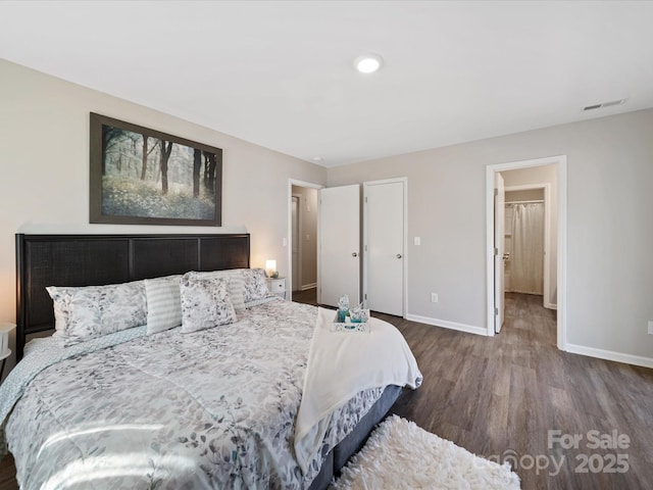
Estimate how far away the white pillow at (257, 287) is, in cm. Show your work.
Opposite edges: (255, 268), (255, 301)
Actual span: about 34.9 cm
Span in the image = 301 - 268 = 33 px
Focal length: about 270 px
Distance = focal length * actual span / span in the image = 270 * 34.9 / 33 = 285.5 cm
